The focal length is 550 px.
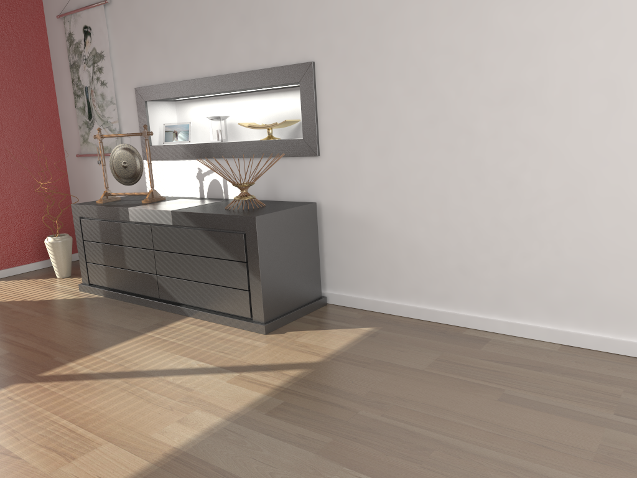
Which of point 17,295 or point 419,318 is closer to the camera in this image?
point 419,318

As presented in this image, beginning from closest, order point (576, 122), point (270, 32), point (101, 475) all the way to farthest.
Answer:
1. point (101, 475)
2. point (576, 122)
3. point (270, 32)

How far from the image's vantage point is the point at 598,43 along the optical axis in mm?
2187

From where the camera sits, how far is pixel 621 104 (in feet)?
7.15

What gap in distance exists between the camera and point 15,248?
4.43 m

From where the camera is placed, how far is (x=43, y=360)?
8.66 ft

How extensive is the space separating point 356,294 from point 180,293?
1016mm

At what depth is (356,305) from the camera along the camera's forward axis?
3.13 meters

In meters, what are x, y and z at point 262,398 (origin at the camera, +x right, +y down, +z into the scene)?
(-0.22, 0.62, 2.14)

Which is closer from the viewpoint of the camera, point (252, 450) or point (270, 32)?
point (252, 450)

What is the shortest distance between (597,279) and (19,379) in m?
2.55

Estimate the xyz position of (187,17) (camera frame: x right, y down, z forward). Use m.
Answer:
(-0.83, -1.41, 3.52)

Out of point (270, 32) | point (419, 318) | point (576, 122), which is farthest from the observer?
point (270, 32)

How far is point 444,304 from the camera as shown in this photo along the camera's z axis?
2814 millimetres

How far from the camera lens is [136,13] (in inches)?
150

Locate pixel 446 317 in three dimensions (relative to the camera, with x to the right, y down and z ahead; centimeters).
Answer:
(65, 40, 280)

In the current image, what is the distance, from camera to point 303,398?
6.95 feet

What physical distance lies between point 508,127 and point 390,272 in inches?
38.0

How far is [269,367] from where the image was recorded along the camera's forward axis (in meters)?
2.42

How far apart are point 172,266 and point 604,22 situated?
2.44m

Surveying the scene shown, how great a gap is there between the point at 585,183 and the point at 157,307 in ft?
7.89

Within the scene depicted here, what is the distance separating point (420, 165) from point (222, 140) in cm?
152

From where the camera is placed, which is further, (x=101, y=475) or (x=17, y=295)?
(x=17, y=295)
